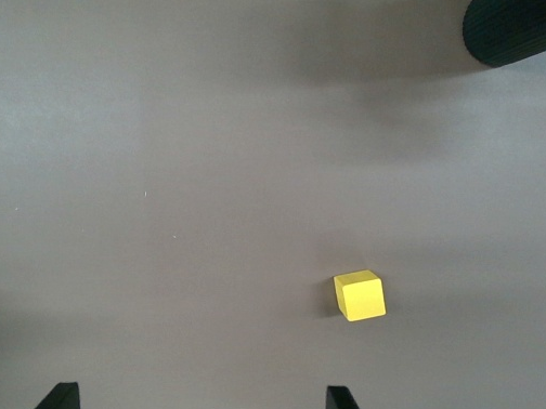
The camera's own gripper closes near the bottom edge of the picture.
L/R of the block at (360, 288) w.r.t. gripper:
Right.
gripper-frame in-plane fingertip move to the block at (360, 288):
0.173 meters to the right / 0.039 meters down.
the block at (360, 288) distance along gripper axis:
0.362 meters.
